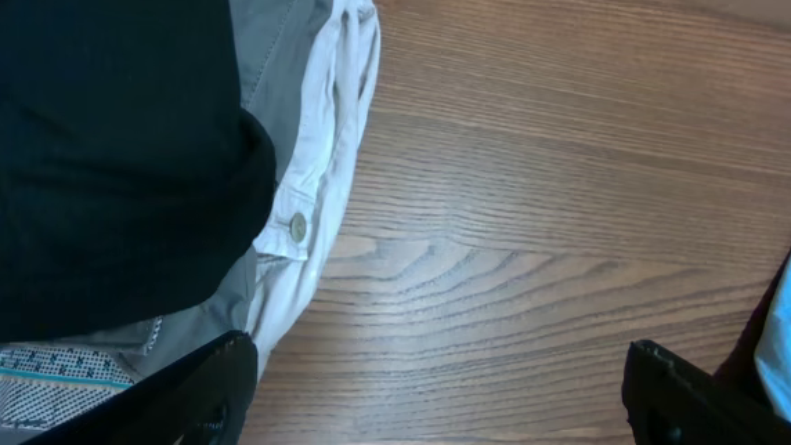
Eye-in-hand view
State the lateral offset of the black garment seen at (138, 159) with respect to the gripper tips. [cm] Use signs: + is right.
-11
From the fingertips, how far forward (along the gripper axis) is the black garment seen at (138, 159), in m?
0.08
